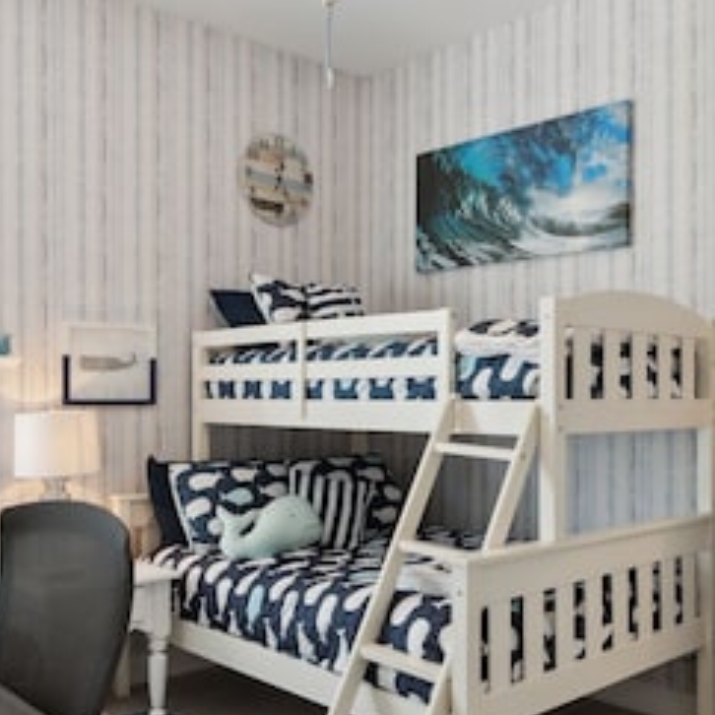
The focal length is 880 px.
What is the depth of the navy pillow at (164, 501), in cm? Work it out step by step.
Edges: (151, 455), (170, 546)
True size: about 36.6 cm
Apparent size = sqrt((170 - 151)^2 + (546 - 455)^2) = 93 px
Distance = focal length * true size / apparent size = 880 * 36.6 / 93 = 346.3 cm
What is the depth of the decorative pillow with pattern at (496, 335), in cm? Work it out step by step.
Edges: (455, 336), (538, 338)
True size: about 25.7 cm
Apparent size = sqrt((538 - 455)^2 + (338 - 336)^2) = 83 px
Distance = focal length * true size / apparent size = 880 * 25.7 / 83 = 272.5 cm
